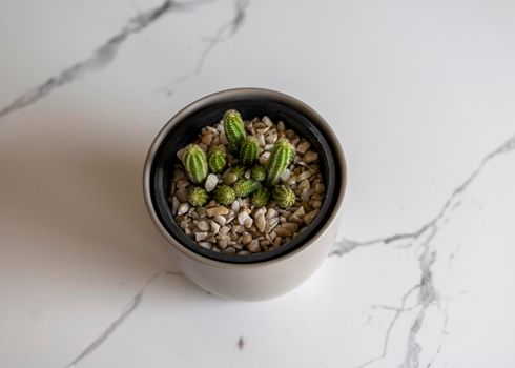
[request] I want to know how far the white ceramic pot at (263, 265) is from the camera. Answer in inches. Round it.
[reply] 23 inches
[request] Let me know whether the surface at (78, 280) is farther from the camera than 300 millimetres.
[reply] yes
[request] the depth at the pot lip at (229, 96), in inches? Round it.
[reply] 25 inches
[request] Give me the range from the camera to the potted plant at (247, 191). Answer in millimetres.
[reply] 621 millimetres
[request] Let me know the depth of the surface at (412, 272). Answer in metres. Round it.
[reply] 0.67 metres
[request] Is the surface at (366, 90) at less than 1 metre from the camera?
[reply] yes
